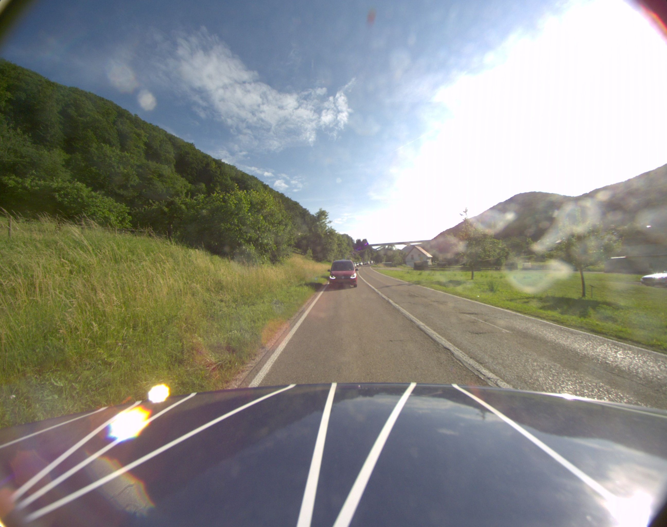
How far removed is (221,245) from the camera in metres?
15.7

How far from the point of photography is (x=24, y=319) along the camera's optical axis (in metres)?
3.74

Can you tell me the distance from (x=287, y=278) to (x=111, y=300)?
11.1 metres

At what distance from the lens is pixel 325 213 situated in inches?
2231

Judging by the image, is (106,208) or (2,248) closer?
(2,248)

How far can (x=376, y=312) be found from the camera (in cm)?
777

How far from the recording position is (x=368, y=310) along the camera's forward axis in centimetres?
817

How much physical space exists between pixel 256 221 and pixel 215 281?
32.6 ft

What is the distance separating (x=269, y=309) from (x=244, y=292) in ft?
5.41

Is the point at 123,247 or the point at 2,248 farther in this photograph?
the point at 123,247

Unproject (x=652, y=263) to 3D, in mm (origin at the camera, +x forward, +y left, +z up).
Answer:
(29230, -39655, 287)

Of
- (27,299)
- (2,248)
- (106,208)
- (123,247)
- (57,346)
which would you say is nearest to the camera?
(57,346)

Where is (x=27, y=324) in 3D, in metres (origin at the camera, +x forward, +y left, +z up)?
(3.45, 4.53, -0.87)

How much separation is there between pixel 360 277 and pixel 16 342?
22936 mm

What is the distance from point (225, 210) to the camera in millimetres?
17292

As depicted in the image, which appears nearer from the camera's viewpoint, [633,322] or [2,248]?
[2,248]

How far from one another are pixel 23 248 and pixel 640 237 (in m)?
55.6

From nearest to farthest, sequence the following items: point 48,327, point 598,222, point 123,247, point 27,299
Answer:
point 48,327
point 27,299
point 123,247
point 598,222

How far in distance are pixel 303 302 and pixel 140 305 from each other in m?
5.59

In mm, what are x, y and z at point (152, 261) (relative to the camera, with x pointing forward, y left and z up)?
(8804, 6832, 172)

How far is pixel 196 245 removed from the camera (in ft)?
48.4

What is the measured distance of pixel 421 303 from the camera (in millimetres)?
9036

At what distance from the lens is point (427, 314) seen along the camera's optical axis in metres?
7.18
